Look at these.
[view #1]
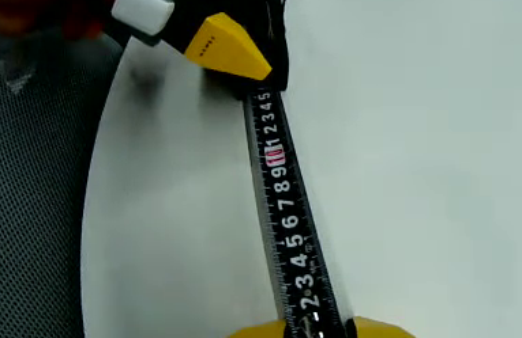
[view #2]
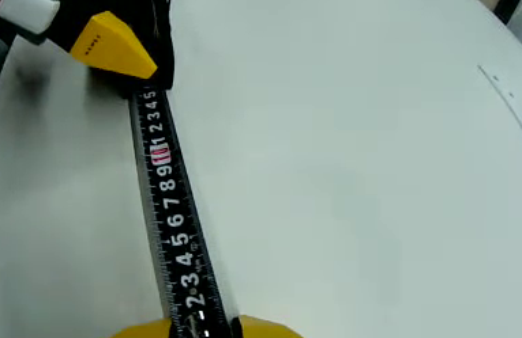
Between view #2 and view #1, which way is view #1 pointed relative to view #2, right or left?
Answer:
left
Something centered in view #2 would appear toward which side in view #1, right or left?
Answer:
right
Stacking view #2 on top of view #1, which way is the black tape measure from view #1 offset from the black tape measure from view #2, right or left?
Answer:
right
